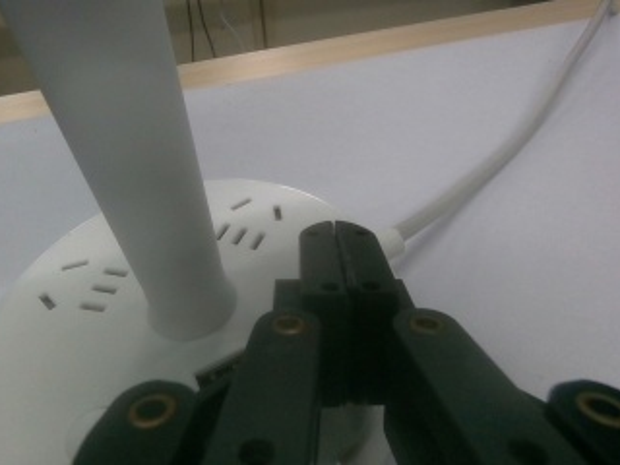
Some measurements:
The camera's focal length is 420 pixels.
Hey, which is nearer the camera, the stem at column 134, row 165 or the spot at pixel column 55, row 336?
It looks like the stem at column 134, row 165 is nearer.

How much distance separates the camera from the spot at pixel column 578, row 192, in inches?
About 7.5 in from the camera.

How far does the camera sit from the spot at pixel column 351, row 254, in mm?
Looks like 87 mm.

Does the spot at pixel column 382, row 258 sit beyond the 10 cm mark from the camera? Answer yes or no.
no

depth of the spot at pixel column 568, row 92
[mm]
Looks like 256 mm.

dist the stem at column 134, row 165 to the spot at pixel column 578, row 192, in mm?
About 190 mm apart.

